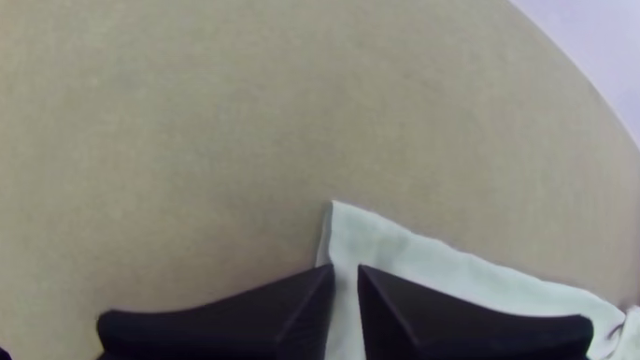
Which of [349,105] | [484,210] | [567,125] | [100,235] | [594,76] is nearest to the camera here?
[100,235]

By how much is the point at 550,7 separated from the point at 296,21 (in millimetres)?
385

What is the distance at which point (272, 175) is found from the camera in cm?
12.3

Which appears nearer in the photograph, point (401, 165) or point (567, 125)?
point (401, 165)

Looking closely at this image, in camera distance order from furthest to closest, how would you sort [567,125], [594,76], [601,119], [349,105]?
1. [594,76]
2. [601,119]
3. [567,125]
4. [349,105]

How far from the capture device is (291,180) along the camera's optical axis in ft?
0.410

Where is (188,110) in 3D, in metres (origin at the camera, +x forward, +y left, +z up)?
(0.114, 0.050, 0.026)

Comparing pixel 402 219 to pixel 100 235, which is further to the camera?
pixel 402 219

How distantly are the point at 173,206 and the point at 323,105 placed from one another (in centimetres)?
7.3

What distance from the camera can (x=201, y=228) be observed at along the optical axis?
0.110 meters

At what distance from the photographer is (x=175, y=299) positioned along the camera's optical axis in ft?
0.334

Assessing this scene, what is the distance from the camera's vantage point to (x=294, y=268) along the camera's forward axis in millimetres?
120

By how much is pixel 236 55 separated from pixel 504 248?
17.5cm

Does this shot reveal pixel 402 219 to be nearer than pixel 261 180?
No

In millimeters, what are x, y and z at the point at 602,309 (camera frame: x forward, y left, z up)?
(212, -284, -130)

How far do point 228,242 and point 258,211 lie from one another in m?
0.016

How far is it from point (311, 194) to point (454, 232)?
7.8cm

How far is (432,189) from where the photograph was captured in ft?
0.490

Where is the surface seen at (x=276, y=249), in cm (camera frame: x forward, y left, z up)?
(11.8, 1.7, -2.6)

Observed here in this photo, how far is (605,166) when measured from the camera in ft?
0.838

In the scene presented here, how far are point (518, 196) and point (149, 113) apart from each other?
0.670ft

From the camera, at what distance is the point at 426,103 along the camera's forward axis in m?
0.157

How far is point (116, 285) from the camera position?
94mm
